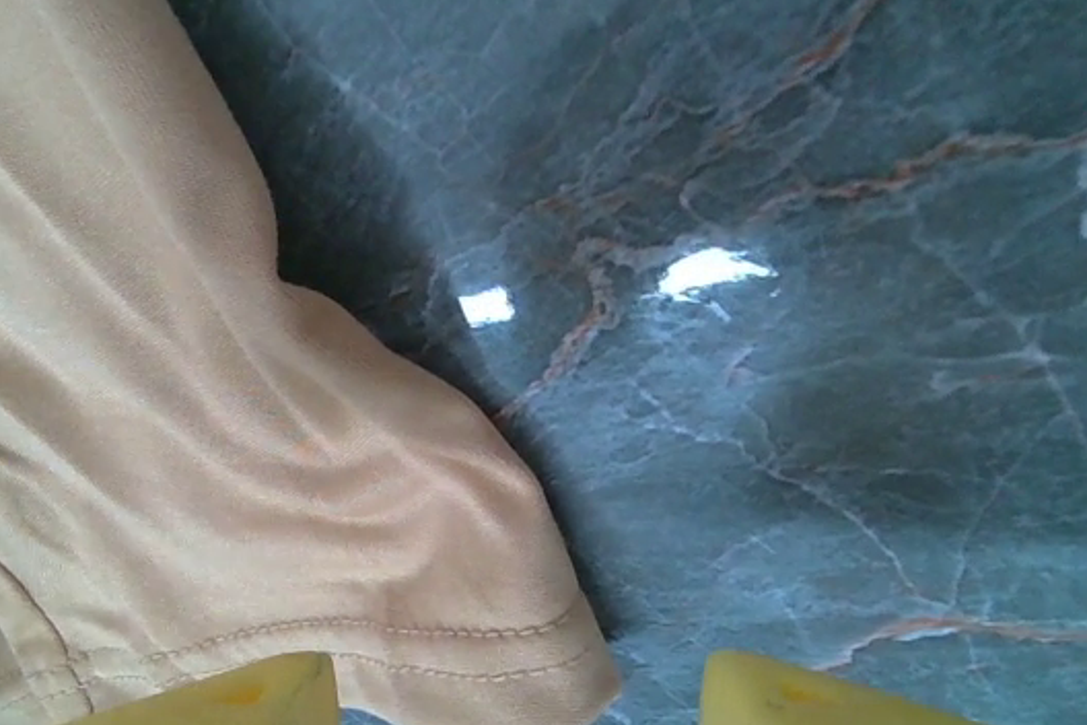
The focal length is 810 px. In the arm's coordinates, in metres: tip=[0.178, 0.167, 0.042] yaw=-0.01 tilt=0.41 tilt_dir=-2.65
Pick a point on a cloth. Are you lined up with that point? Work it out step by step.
Cloth: pixel (143, 472)
Where the gripper would land: (592, 512)
Offset right in the image ≈ -0.073 m
Offset up in the image ≈ -0.007 m, ignoring height (the point only appears above the landing spot because of the viewpoint)
Image right, in the arm's axes = (cos(yaw), sin(yaw)) = (cos(-0.01), sin(-0.01)) = (1.000, -0.010)
Image up, in the arm's axes = (-sin(yaw), cos(yaw)) = (0.010, 1.000)
Move = offset right * image right + offset up * image up = -0.073 * (1.000, -0.010) + (-0.007) * (0.010, 1.000) = (-0.073, -0.006) m
Goal = tip + move = (0.178, 0.167) + (-0.073, -0.006) = (0.105, 0.161) m
Distance to move = sqrt((-0.073)^2 + (-0.006)^2) = 0.073 m
Lined up (within 0.02 m)? 0.073 >= 0.02, so no
